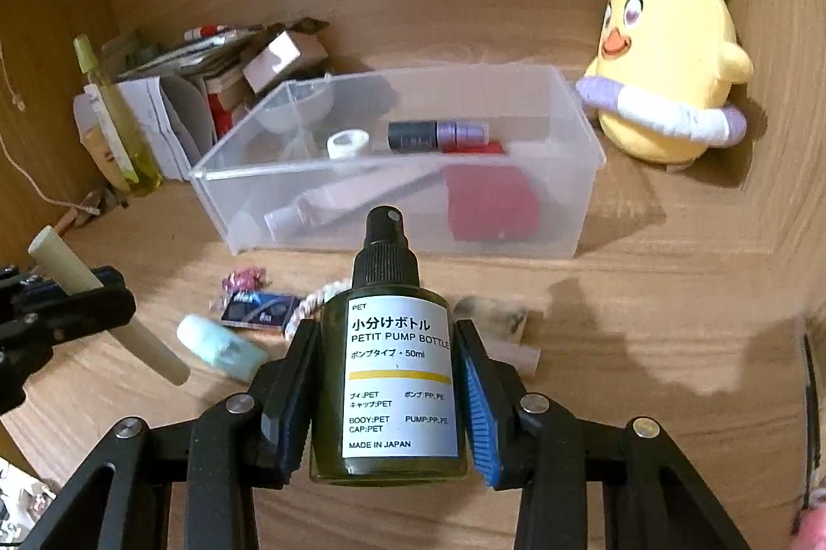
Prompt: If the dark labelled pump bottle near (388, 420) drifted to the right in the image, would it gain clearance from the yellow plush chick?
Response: no

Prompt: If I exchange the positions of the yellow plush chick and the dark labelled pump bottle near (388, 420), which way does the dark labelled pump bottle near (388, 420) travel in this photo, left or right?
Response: right

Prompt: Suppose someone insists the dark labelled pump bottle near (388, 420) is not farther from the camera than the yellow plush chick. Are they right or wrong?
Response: right

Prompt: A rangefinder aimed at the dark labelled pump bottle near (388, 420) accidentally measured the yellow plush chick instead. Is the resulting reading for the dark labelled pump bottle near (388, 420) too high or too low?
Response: too high

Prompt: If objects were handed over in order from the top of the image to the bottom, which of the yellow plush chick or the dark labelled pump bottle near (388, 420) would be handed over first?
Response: the yellow plush chick

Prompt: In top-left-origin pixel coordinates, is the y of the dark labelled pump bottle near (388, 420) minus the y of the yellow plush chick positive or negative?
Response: positive

